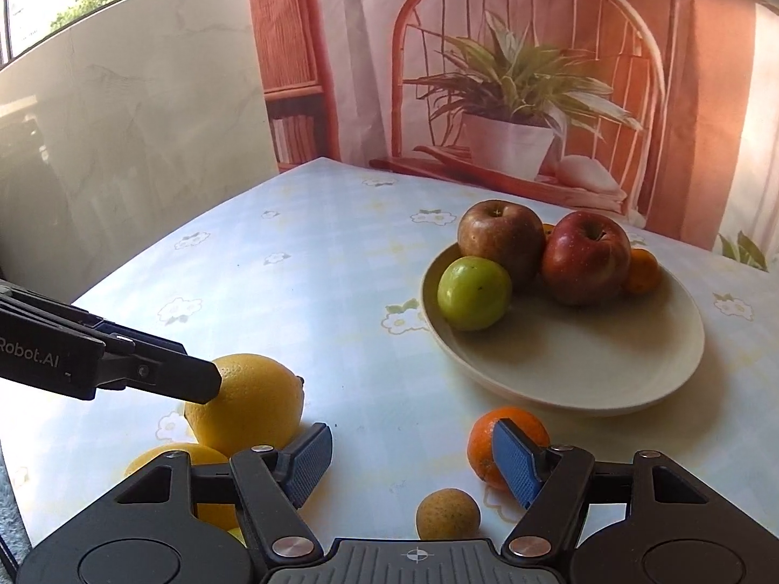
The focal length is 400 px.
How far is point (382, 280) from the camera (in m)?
0.32
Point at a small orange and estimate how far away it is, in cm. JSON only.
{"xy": [644, 271], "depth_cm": 25.7}
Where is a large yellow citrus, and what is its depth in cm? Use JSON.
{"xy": [248, 400], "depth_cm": 17.3}
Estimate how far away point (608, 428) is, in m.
0.20
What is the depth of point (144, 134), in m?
0.74
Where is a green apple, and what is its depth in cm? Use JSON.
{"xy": [474, 293], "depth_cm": 23.5}
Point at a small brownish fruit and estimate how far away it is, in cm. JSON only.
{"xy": [447, 513], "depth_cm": 15.2}
